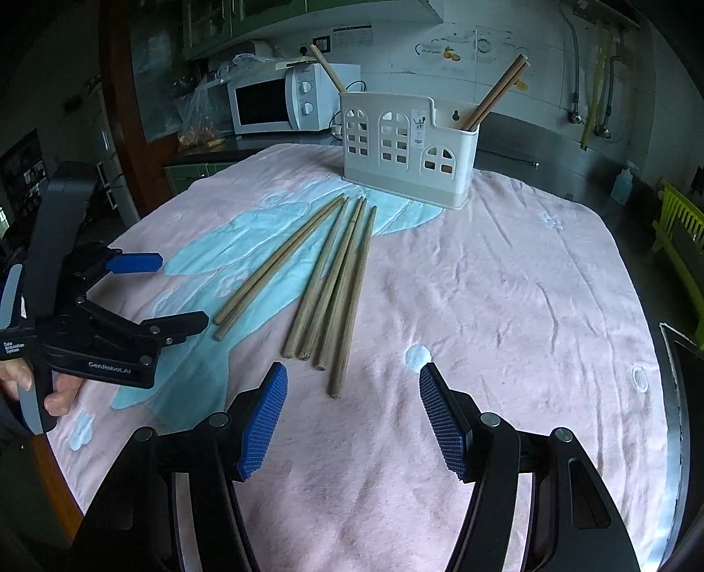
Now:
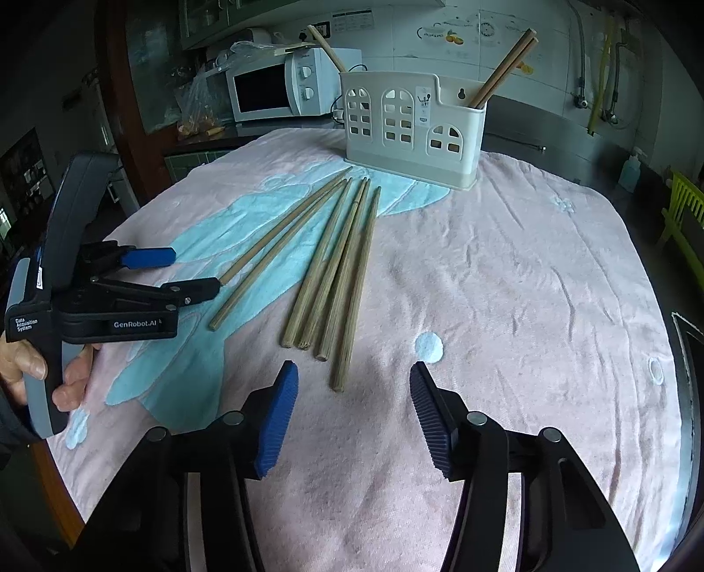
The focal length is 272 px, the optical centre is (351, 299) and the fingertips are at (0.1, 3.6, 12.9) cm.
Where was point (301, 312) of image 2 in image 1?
[301, 325]
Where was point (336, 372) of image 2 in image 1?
[334, 381]
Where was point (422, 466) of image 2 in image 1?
[411, 466]
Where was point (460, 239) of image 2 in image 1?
[450, 257]
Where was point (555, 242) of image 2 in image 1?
[542, 258]
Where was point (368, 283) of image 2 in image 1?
[363, 299]
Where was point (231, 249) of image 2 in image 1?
[234, 264]
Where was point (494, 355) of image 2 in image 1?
[479, 366]
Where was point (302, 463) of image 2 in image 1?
[302, 463]
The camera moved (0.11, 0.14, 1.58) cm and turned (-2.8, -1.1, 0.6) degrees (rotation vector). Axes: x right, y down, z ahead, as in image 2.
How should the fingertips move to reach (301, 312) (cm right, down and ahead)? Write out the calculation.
Same point in image 1: (301, 325)
Lens distortion: small
Corrected for the turn = (301, 325) rotated by (2.8, 1.1, -0.6) degrees = (307, 312)
Disparity in x = 307 - 301 = 6 px, too small to triangulate
Estimated depth ≈ 18.0 cm
Right of the camera = (x - centre x) * depth / focal length = (301 - 351) * 18.0 / 272 = -3.3 cm
Down from the camera = (y - centre y) * depth / focal length = (312 - 299) * 18.0 / 272 = 0.9 cm
From the fingertips = (right, down, depth) - fingertips = (-3.3, 0.9, 18.0) - (0.1, 3.6, 12.9) = (-3.4, -2.7, 5.1) cm
Between the fingers? no
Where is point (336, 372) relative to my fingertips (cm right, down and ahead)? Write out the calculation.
Same point in image 1: (334, 381)
Lens distortion: small
Corrected for the turn = (334, 381) rotated by (2.8, 1.1, -0.6) degrees = (340, 367)
Disparity in y = 367 - 372 = -5 px, too small to triangulate
Estimated depth ≈ 15.1 cm
Right of the camera ≈ -0.8 cm
Down from the camera ≈ 4.2 cm
From the fingertips = (right, down, depth) - fingertips = (-0.8, 4.2, 15.1) - (0.1, 3.6, 12.9) = (-0.9, 0.6, 2.2) cm
Between the fingers? no
